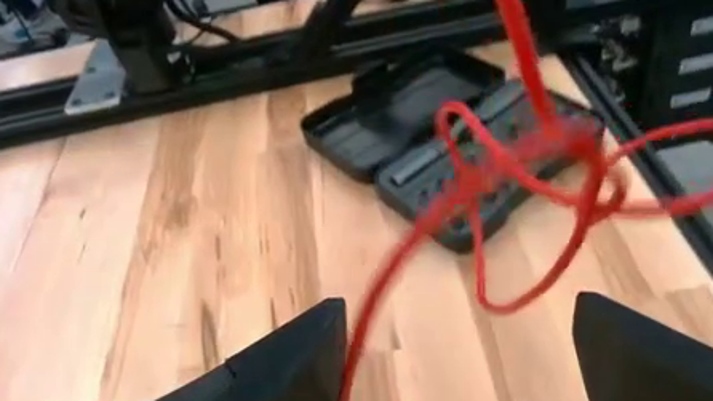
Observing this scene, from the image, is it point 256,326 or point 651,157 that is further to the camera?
point 651,157

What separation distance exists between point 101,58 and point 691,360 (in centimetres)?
59.5

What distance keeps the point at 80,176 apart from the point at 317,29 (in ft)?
0.786

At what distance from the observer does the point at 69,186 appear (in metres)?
0.466

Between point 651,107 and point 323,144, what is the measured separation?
1.238 feet

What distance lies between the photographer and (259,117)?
48.1 centimetres

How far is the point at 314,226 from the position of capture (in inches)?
14.71

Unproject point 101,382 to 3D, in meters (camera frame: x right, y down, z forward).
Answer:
(-0.150, 0.109, 0.321)

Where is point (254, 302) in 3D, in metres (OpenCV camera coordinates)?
(-0.064, 0.066, 0.338)

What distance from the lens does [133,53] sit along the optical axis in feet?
1.577

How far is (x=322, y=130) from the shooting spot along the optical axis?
0.433 meters

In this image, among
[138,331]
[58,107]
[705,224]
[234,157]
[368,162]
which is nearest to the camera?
[705,224]

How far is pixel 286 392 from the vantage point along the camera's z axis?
0.070 metres

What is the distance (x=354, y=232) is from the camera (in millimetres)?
362

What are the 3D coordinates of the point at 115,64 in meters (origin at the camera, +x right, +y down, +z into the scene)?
(-0.232, -0.132, 0.543)

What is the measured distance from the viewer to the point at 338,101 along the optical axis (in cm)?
44.3

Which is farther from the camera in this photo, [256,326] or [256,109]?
[256,109]

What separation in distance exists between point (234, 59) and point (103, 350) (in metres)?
0.297

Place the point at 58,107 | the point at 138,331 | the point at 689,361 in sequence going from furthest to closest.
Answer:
the point at 58,107 > the point at 138,331 > the point at 689,361

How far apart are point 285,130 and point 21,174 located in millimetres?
237

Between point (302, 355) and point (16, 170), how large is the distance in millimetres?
514

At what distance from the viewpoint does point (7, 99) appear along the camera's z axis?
0.550 m
